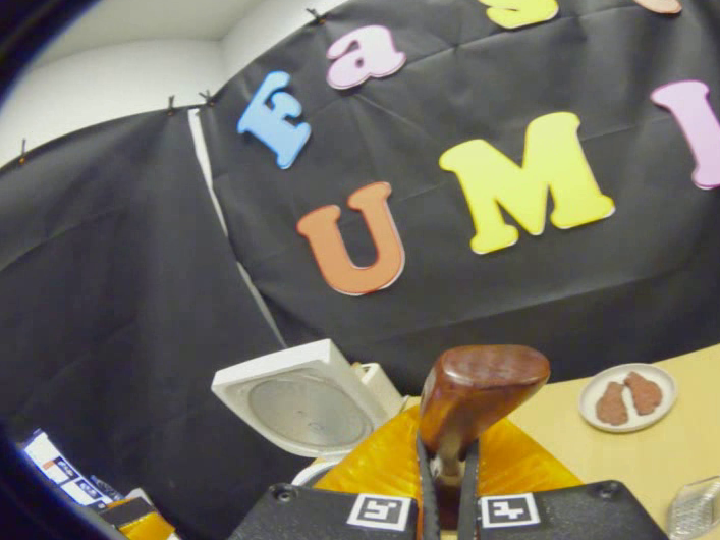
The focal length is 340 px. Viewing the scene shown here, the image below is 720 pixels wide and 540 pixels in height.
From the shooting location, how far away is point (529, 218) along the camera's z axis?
68.1cm

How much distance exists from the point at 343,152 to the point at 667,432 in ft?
3.48

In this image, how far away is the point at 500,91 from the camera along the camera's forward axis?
0.64 metres

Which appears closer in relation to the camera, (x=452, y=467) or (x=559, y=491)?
(x=559, y=491)

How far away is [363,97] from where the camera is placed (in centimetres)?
82.0

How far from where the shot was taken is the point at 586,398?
0.50 metres

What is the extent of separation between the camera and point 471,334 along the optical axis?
0.80 meters

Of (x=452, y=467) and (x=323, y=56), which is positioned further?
(x=323, y=56)

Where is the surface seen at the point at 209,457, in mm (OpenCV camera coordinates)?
(-679, 824, 1014)

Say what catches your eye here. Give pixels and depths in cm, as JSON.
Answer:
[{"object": "brown wooden spoon", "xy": [481, 391], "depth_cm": 6.9}]

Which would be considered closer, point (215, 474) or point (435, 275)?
point (435, 275)

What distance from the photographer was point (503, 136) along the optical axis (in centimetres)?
66.9

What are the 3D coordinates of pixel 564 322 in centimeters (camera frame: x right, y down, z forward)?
(48.2, 14.4, 66.1)

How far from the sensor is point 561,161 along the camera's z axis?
60.9 centimetres

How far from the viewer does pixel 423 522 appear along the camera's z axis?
5.9 cm

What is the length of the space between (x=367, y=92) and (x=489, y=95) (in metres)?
0.34

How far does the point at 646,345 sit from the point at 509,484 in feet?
2.65

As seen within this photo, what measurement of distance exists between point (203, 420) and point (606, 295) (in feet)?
4.59
